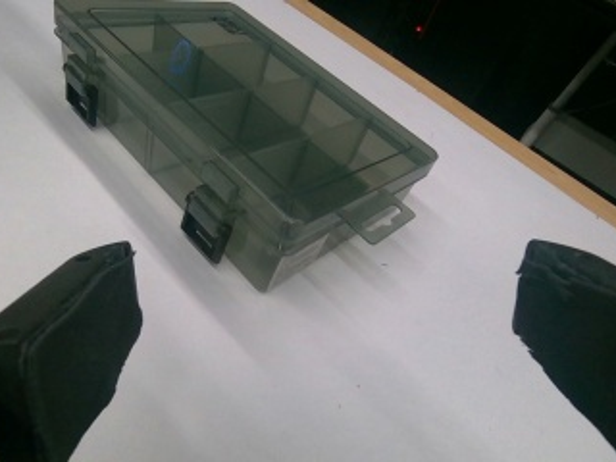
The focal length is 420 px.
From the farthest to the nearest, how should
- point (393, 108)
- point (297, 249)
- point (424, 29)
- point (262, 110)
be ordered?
1. point (424, 29)
2. point (393, 108)
3. point (262, 110)
4. point (297, 249)

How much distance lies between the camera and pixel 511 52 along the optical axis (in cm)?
152.1

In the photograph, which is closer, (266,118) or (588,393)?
(588,393)

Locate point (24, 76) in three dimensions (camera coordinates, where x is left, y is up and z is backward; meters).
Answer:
(0.176, 0.096, -0.250)

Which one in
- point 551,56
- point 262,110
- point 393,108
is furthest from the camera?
point 551,56

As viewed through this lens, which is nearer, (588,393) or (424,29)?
(588,393)

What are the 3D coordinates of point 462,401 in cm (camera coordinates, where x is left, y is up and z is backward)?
(-7.1, -7.9, -19.5)

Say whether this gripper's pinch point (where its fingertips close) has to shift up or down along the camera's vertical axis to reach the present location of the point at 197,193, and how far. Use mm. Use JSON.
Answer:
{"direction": "up", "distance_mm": 23}

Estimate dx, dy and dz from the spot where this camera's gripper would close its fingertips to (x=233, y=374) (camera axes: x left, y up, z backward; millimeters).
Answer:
(34, -51, -55)

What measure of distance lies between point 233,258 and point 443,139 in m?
0.255

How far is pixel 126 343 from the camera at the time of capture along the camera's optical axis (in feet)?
0.267

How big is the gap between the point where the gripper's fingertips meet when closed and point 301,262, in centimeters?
9.1

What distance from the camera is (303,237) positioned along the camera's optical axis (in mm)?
174

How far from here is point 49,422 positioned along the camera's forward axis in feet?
0.189

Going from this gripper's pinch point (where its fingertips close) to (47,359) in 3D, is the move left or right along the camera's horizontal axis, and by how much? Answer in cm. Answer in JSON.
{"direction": "left", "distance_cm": 4.1}

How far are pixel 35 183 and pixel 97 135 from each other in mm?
51

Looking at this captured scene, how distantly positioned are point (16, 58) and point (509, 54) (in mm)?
1638

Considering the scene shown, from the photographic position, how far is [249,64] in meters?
0.297

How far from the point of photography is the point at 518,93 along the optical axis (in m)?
1.606

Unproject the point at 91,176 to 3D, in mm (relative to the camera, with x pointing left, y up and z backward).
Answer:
(113, 29, -214)

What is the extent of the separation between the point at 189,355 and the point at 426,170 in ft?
0.540

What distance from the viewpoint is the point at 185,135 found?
186 millimetres

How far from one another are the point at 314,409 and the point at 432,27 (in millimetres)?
1988

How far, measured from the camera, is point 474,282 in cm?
25.8

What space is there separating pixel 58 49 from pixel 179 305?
0.731ft

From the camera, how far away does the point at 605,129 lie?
59.92 inches

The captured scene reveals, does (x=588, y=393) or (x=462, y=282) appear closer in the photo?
(x=588, y=393)
